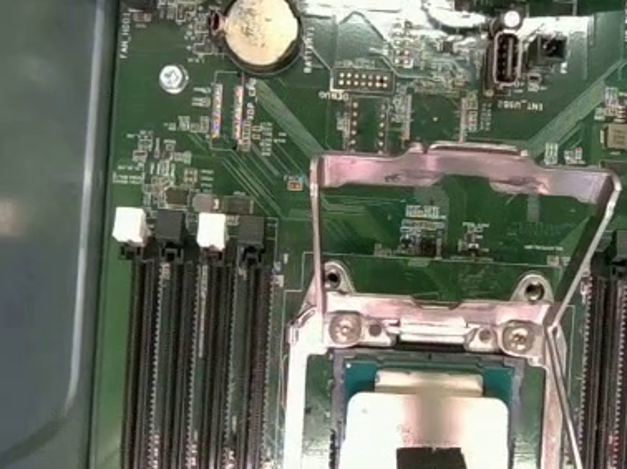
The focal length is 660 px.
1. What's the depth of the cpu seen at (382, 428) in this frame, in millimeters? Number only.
173
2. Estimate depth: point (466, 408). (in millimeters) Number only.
171
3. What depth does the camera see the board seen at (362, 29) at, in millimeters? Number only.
179
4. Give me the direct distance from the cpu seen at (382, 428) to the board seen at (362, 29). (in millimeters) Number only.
107
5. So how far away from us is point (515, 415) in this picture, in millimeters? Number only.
175
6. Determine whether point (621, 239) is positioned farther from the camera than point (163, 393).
no
